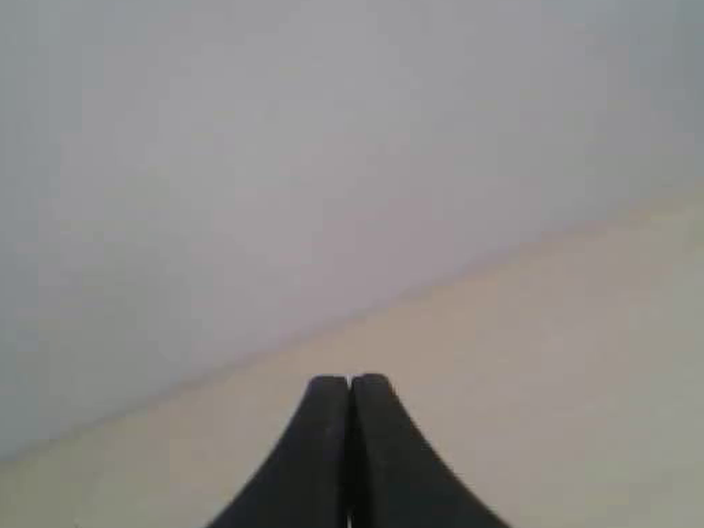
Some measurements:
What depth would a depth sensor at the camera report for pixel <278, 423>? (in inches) 23.1
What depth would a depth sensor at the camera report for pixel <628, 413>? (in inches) 17.3
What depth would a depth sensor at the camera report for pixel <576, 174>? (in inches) 26.2
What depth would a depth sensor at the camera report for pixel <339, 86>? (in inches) 24.0
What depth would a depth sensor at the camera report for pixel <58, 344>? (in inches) 27.0
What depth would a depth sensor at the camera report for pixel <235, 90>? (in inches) 23.7
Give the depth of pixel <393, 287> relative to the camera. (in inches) 27.4
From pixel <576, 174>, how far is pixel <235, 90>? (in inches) 13.3
